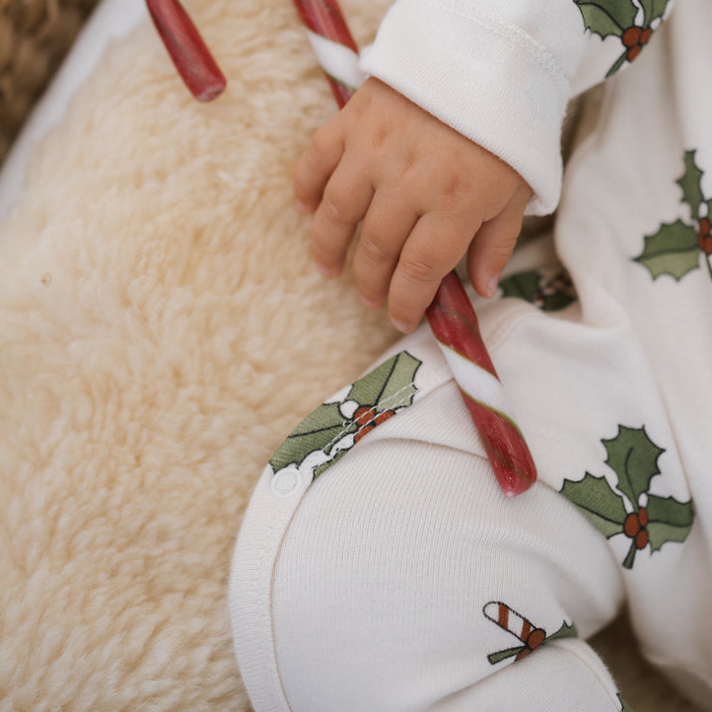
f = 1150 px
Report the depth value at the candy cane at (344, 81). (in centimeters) 26.5 centimeters
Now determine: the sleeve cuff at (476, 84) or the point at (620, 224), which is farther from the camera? the point at (620, 224)
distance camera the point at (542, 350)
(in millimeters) 273 millimeters
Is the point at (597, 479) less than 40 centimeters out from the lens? yes
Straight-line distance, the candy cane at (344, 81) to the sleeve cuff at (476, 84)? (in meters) 0.035 meters
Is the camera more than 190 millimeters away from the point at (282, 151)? yes
